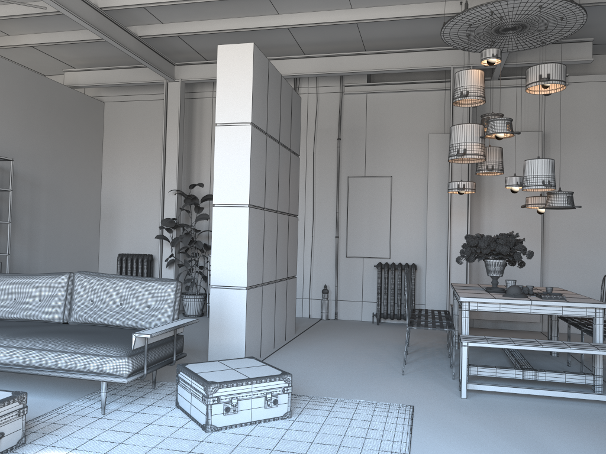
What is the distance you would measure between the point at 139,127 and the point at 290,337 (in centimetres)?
509

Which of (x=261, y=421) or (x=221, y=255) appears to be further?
(x=221, y=255)

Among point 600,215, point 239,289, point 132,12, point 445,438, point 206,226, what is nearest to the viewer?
point 445,438

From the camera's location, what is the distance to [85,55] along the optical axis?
891 cm

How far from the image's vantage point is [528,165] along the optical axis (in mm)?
5105

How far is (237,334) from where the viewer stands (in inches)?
204

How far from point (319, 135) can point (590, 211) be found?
4317mm

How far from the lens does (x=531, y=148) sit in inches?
309

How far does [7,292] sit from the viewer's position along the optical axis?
4640mm

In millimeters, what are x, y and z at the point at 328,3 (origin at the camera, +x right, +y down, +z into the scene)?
(323, -2867, 6736)

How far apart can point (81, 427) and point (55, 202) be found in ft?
19.5

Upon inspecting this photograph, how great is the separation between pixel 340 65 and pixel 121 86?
3.82 meters

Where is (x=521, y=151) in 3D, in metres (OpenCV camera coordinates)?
(3.29, -1.13, 7.89)

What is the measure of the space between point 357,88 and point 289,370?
17.0ft

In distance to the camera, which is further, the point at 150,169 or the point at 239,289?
the point at 150,169

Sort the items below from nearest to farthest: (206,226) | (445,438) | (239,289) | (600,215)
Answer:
(445,438) < (239,289) < (600,215) < (206,226)

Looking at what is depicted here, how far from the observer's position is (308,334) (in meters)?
7.12

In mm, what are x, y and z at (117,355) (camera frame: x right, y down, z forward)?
(-1284, 891, 3633)

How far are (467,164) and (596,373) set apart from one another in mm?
3761

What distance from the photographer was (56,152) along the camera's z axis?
8.52 metres

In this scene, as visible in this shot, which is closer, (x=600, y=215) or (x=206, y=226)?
(x=600, y=215)

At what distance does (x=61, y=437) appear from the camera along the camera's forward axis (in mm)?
3276

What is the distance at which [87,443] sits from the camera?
3184 millimetres
